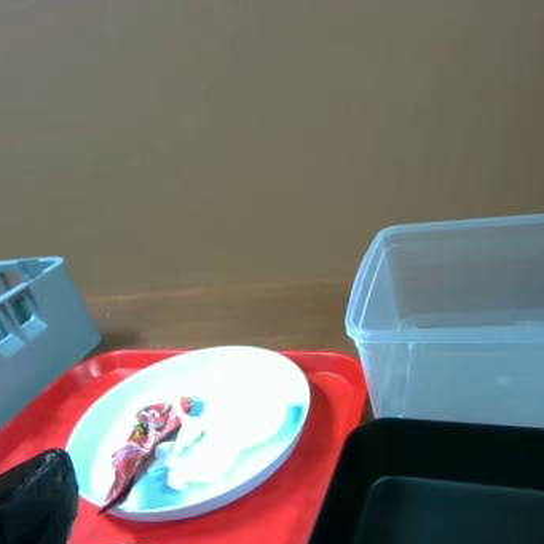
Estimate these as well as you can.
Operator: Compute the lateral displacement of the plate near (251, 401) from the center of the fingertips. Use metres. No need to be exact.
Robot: 0.06 m left
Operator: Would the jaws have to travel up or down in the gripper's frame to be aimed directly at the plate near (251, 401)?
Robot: down
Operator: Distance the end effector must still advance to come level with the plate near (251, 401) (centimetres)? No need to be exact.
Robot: 27 cm
